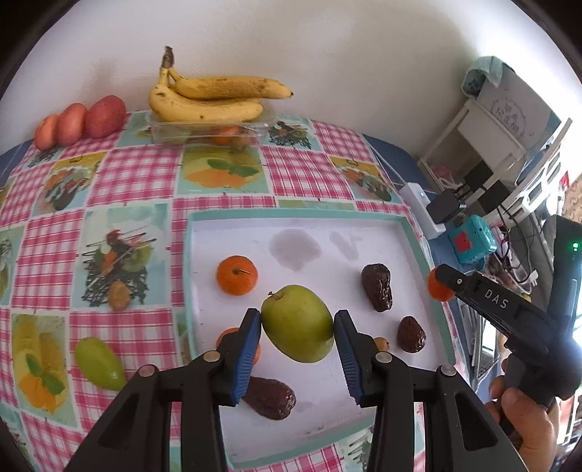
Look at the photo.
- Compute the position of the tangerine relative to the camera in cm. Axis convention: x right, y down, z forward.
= [-4.9, 1.6, 18.3]
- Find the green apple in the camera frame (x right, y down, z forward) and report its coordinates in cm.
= [0.0, 3.1, 10.4]
